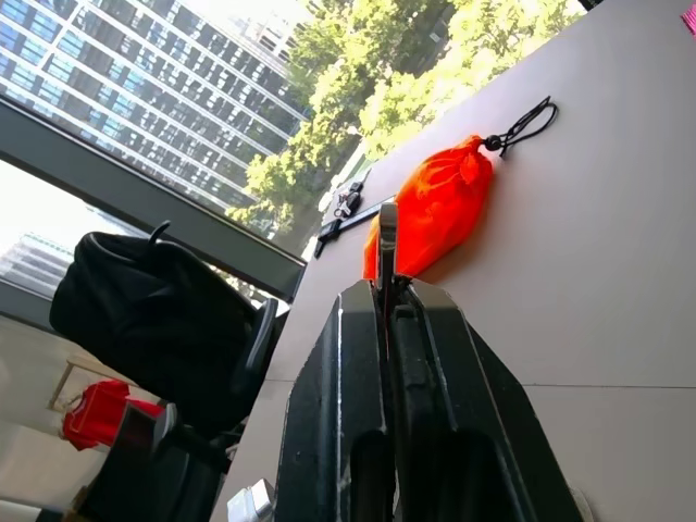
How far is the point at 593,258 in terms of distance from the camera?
29.1 centimetres

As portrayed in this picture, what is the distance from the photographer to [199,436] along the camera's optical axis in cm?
107.6

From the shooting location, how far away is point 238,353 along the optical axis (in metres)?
0.971

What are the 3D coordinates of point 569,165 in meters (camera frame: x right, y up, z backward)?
(0.191, 0.087, -0.366)

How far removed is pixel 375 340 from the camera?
7.1cm

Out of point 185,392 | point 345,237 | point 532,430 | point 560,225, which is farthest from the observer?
point 185,392

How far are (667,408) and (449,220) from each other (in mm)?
244

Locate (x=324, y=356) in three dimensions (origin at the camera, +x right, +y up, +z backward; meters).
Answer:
(-0.003, -0.014, -0.070)

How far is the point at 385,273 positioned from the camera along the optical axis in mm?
86

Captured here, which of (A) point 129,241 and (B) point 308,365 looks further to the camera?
(A) point 129,241

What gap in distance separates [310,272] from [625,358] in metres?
0.586

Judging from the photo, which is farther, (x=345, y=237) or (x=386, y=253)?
(x=345, y=237)

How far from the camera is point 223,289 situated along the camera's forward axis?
95.7 cm

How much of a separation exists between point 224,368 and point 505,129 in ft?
2.523

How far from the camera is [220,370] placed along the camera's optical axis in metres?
0.975

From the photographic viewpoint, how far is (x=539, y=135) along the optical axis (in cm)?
41.9

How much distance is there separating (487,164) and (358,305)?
1.346 feet

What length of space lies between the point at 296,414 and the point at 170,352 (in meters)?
0.962

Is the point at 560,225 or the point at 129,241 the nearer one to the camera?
the point at 560,225

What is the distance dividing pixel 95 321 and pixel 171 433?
0.328m

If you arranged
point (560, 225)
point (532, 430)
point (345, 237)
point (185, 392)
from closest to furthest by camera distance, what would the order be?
1. point (532, 430)
2. point (560, 225)
3. point (345, 237)
4. point (185, 392)

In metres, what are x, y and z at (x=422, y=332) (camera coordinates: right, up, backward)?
(0.013, -0.011, -0.072)

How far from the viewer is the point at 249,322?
955 millimetres
